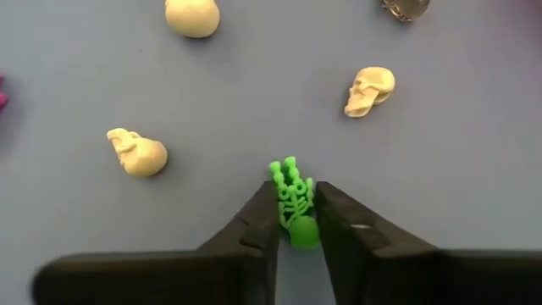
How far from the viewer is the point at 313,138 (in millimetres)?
116

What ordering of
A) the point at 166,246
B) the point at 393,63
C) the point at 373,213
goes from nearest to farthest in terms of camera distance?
the point at 373,213 < the point at 166,246 < the point at 393,63

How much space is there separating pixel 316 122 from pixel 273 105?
19 mm

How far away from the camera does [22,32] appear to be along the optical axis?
0.12m

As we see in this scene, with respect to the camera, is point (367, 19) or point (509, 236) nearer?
point (509, 236)

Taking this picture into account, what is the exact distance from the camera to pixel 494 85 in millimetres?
124

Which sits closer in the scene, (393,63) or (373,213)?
(373,213)

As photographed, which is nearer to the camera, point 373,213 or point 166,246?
point 373,213

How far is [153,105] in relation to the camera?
117 millimetres

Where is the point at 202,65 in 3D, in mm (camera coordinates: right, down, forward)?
(-29, -38, 123)

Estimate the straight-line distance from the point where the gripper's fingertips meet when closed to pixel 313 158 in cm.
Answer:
1.8

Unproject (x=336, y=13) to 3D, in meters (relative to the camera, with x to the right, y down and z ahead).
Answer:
(0.032, -0.066, 0.131)

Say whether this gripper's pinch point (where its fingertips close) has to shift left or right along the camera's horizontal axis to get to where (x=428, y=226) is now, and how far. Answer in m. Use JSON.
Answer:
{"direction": "right", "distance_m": 0.052}

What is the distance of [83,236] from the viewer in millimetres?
104

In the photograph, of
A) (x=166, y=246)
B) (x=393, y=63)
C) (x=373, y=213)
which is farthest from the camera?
(x=393, y=63)

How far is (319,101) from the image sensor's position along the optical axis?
12.0 centimetres

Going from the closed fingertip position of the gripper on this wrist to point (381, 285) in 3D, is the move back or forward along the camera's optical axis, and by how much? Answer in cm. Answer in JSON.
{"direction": "back", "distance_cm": 5.2}

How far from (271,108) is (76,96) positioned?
3.28 inches

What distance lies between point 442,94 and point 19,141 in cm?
18.0

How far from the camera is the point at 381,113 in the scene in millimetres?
119

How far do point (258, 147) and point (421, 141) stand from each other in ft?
0.23

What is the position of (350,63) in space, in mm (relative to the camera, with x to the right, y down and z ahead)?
(37, -40, 125)

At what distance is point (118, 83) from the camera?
0.12m

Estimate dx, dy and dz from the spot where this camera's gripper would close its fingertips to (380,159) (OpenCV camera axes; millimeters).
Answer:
(36, -16, 5)

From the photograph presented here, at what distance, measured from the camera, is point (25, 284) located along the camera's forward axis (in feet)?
0.33

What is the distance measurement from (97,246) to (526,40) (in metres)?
0.21

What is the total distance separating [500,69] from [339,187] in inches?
3.76
